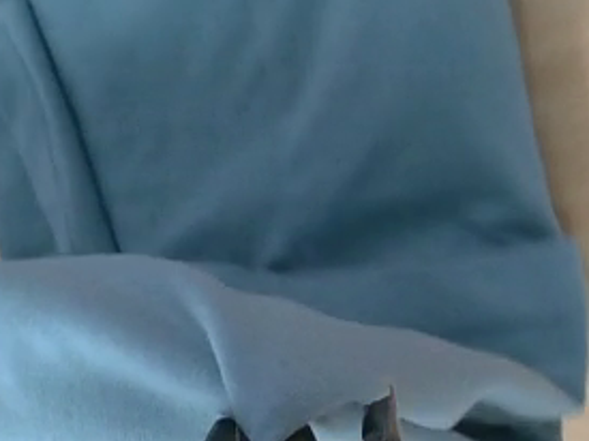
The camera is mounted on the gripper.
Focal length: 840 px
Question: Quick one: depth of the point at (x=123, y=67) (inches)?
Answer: About 12.3 inches

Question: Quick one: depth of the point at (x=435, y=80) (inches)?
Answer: About 10.2 inches

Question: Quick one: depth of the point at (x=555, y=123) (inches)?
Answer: About 10.0 inches

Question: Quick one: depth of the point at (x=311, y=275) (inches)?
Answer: About 11.8 inches

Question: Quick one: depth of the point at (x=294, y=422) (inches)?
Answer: About 5.3 inches

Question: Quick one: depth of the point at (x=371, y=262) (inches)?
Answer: About 11.4 inches

